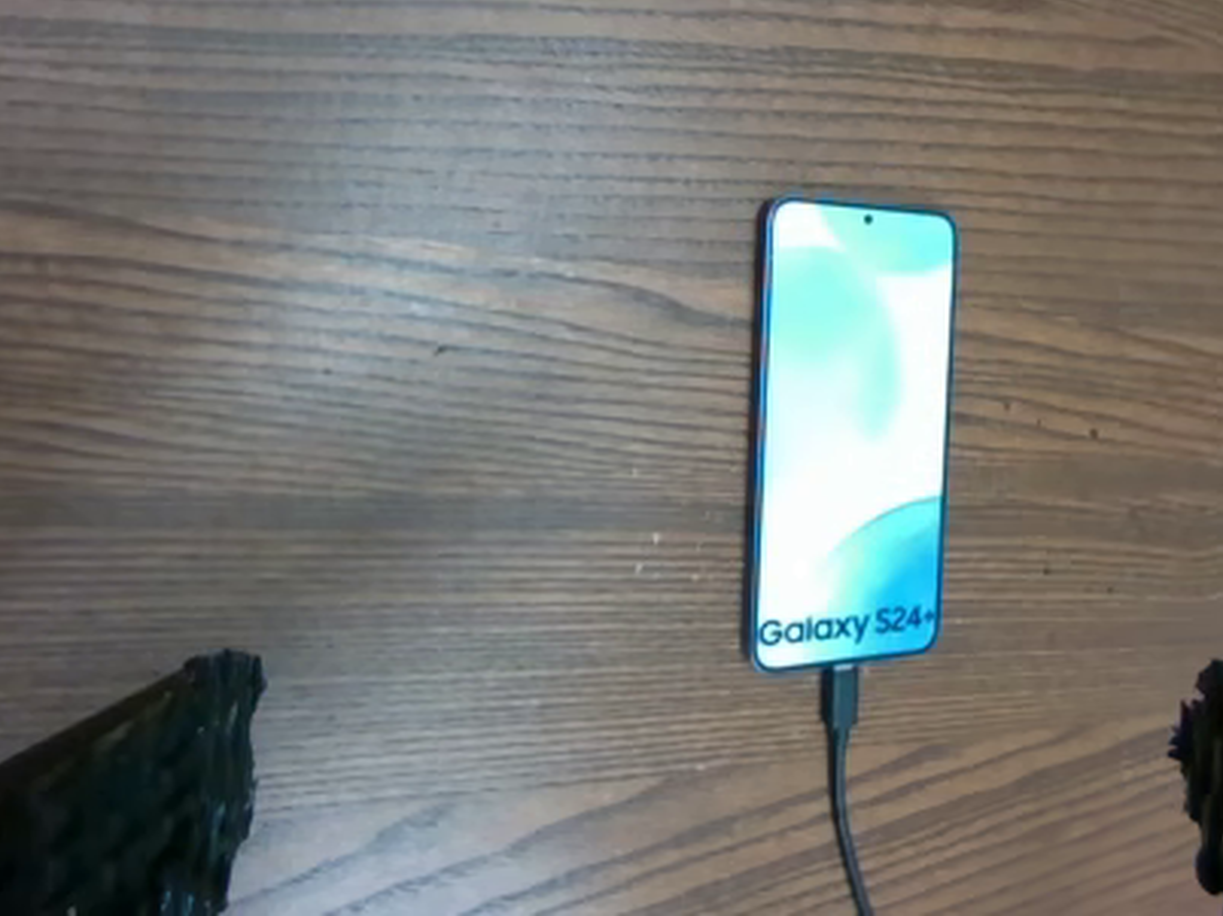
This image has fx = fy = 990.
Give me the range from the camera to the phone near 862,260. 0.336 m
